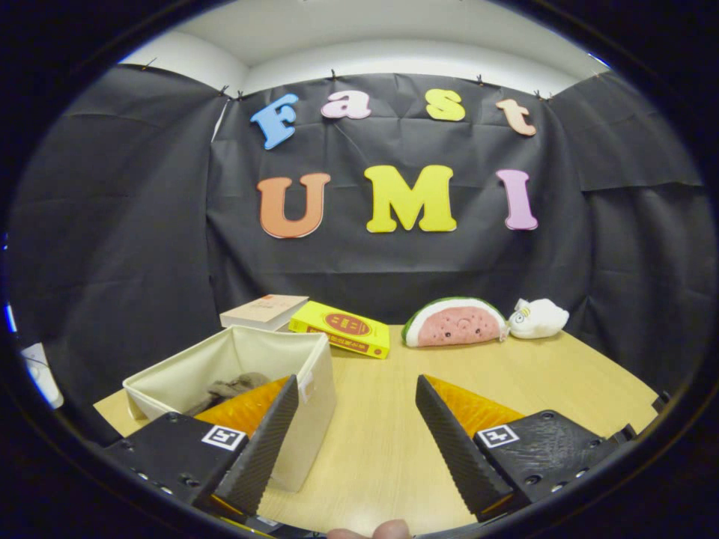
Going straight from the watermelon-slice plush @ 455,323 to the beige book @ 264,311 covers 53.3 centimetres.
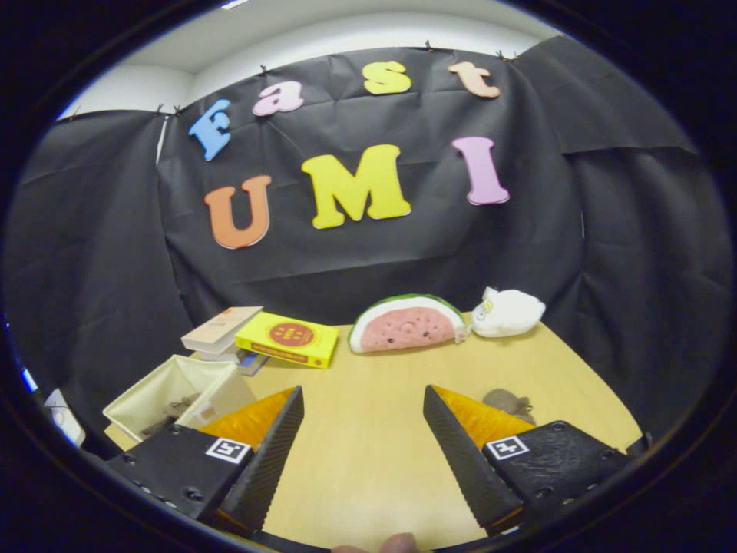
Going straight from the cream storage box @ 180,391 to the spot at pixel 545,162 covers 143.3 centimetres.
